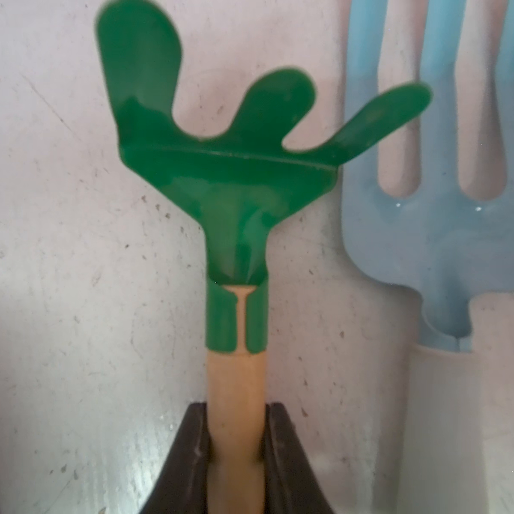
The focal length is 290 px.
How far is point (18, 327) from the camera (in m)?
0.111
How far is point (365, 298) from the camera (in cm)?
10.3
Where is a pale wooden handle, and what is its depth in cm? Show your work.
Position in the image: (237, 370)
Edges: (209, 431), (263, 431)
Size in the image = 263 - 209 = 54 px
Physical size ~ 1.5 cm
Depth = focal length * physical size / size in the image = 290 * 1.5 / 54 = 8.1 cm
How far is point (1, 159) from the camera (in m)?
0.116
